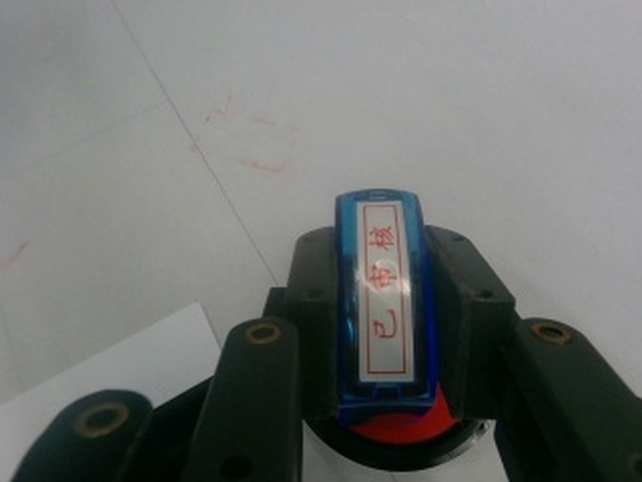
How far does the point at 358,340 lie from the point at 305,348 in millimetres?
12

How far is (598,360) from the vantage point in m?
0.063

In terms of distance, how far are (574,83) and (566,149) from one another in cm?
3.8

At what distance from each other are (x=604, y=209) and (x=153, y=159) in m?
0.183

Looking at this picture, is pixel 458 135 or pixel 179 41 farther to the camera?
pixel 179 41

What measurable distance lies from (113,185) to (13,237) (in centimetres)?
4.3

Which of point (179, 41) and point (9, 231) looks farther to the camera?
point (179, 41)

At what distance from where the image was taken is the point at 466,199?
6.59 inches

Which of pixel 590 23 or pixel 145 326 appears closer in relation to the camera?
pixel 145 326

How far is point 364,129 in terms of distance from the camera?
0.613 feet

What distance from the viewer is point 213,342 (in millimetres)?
152

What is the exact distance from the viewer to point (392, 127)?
0.609 ft

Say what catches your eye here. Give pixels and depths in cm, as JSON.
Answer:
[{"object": "blue stamp", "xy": [384, 302], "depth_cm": 8.5}]

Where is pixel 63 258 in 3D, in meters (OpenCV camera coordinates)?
(-0.100, 0.007, 0.173)

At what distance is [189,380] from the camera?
0.147m

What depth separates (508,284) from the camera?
151 millimetres

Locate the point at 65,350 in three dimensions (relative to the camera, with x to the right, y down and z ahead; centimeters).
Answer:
(-9.0, 3.9, 15.7)

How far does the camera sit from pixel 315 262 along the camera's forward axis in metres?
0.089
